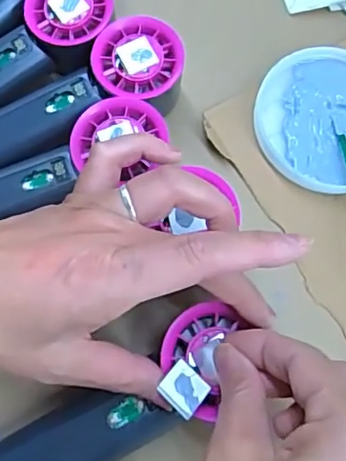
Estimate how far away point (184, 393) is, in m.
0.264
